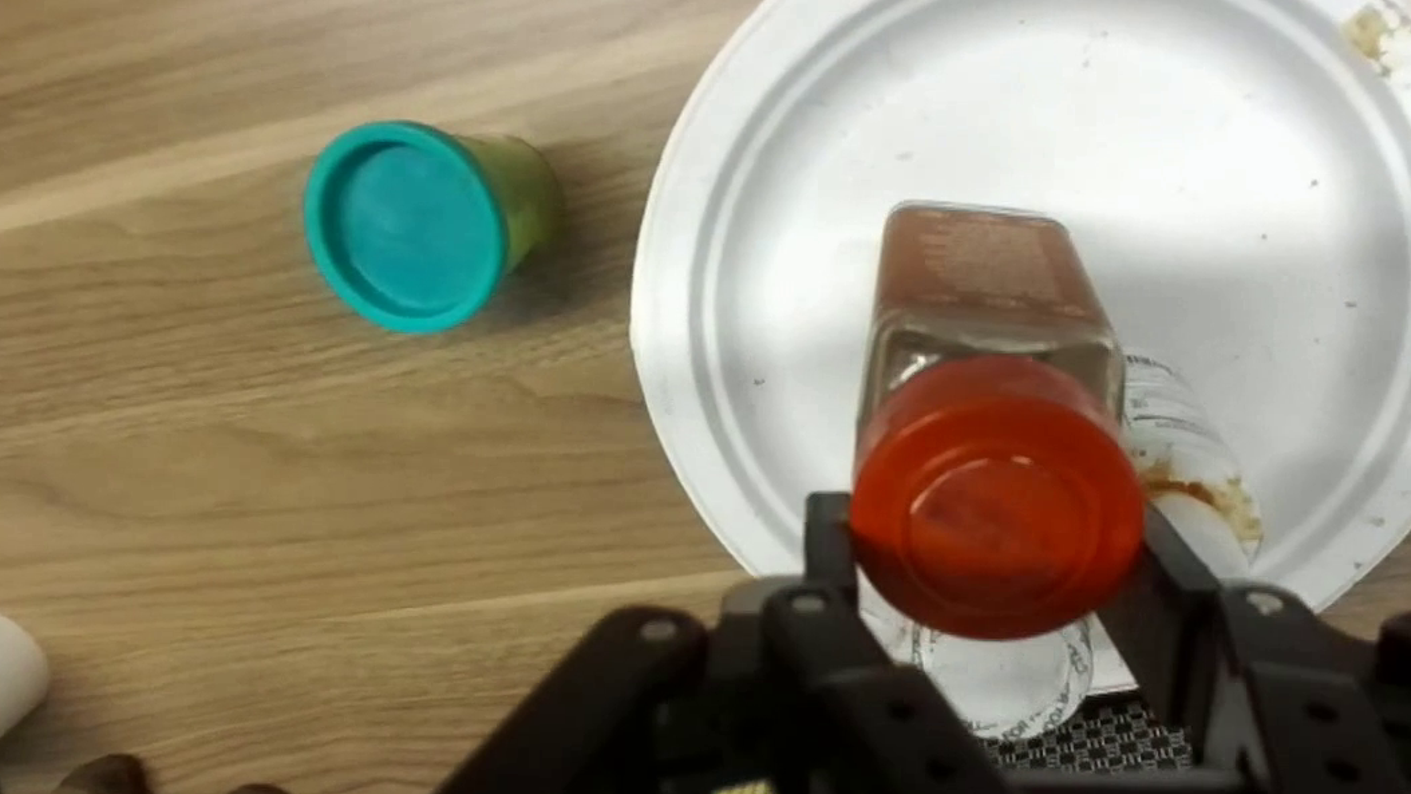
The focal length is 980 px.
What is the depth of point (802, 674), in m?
0.108
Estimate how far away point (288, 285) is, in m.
0.310
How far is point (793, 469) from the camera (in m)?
0.291
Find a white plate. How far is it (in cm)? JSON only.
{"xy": [1198, 91], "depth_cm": 24.4}
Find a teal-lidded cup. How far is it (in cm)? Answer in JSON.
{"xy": [430, 202], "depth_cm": 23.8}
